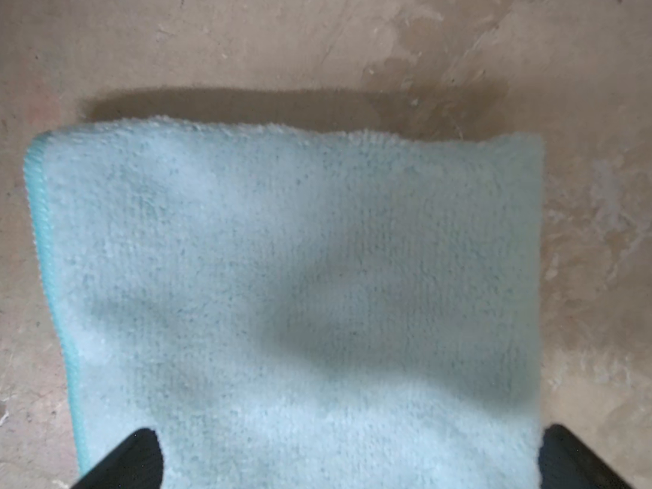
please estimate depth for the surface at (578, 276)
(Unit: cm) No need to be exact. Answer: Looks like 14 cm.
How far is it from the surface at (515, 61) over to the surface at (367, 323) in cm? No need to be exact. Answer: Looks like 10 cm.
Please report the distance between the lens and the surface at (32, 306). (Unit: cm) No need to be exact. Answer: Depth: 15 cm.
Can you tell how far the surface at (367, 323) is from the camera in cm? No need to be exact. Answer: 13 cm, roughly.
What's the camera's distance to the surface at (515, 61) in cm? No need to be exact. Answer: The camera is 13 cm from the surface at (515, 61).
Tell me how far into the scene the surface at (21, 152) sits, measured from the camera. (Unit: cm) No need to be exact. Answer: Looks like 14 cm.
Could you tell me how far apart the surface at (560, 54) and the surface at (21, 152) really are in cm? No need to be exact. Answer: Close to 19 cm.
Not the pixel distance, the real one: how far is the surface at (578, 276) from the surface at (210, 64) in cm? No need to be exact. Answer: They're about 15 cm apart.
